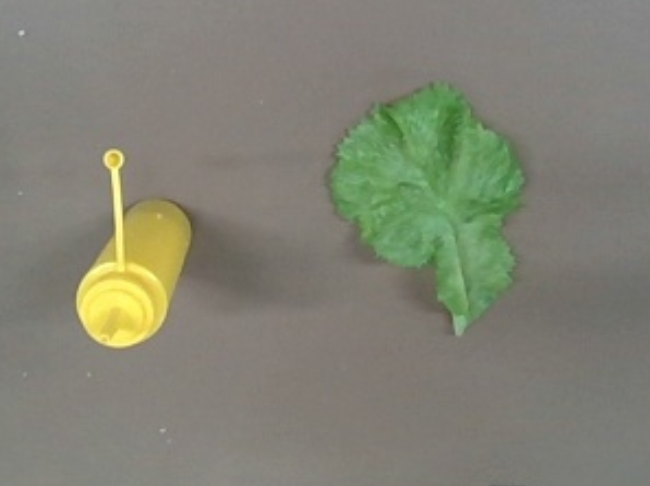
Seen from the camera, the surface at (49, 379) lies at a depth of 61.0 cm.
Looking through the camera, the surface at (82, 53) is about 54.0 cm away.
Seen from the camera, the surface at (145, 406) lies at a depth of 61.7 cm.
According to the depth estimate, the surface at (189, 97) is 55.1 cm from the camera.
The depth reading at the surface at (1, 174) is 56.4 cm.
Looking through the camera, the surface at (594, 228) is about 58.2 cm away.
